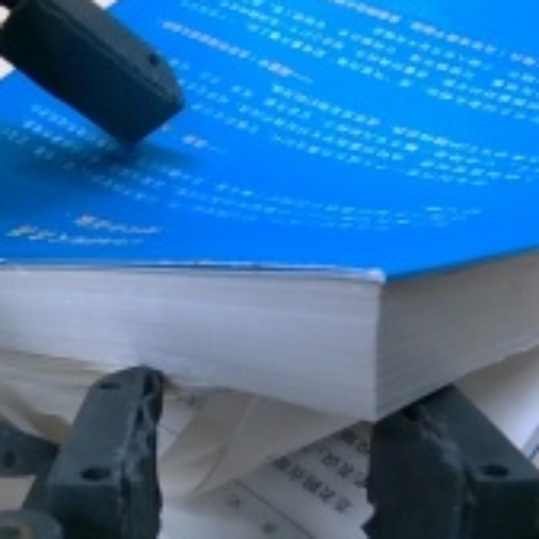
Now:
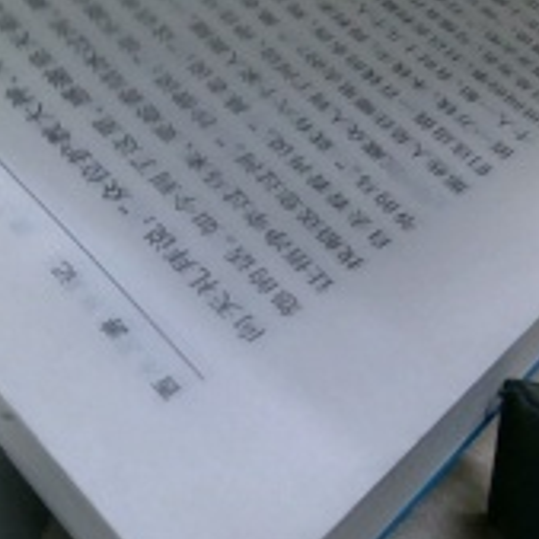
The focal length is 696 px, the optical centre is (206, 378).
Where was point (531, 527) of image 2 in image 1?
on the gripper
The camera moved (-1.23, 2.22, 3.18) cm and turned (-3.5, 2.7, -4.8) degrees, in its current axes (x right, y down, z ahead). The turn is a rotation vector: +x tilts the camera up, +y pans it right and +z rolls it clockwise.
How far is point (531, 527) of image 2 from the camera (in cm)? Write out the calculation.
Match in image 1: it moves with the camera, so can't triangulate
Estimated depth ~ 8.2 cm
